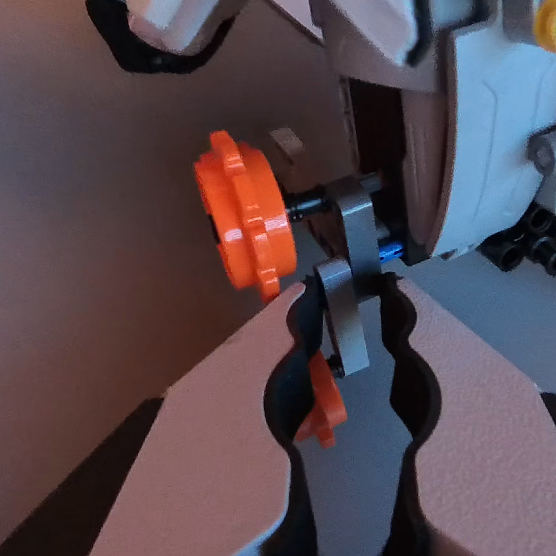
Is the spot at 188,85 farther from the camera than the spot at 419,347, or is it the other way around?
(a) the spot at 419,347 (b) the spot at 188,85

b

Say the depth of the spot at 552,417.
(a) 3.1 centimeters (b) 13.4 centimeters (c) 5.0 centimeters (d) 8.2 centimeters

d

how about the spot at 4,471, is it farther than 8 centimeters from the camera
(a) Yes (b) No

a

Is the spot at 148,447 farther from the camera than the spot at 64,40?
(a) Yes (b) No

b

